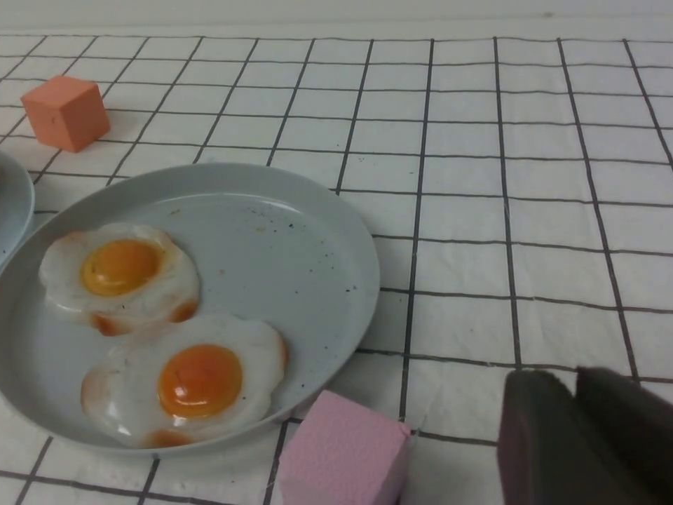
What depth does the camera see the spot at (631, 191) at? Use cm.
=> 36.6 cm from the camera.
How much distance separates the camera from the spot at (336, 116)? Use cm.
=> 43.9 cm from the camera.
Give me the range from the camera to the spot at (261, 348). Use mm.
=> I'd estimate 290 mm.
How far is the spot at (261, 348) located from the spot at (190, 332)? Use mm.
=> Just about 34 mm.
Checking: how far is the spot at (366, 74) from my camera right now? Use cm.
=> 47.8 cm from the camera.
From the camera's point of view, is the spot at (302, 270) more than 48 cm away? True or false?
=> False.
